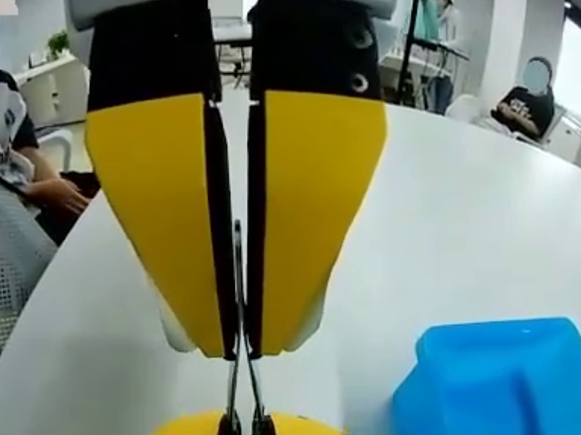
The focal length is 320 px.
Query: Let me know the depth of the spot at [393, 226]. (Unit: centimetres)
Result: ~26.8 centimetres
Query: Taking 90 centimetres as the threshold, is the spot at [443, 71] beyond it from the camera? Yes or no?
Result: yes
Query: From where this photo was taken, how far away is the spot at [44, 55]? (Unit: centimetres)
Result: ~243.7 centimetres
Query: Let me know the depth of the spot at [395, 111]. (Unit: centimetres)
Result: ~59.1 centimetres
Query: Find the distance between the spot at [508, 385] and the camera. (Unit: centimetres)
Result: ~14.5 centimetres
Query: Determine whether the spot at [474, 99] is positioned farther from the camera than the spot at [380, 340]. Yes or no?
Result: yes
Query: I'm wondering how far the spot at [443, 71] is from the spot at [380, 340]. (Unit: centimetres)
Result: ~226.8 centimetres
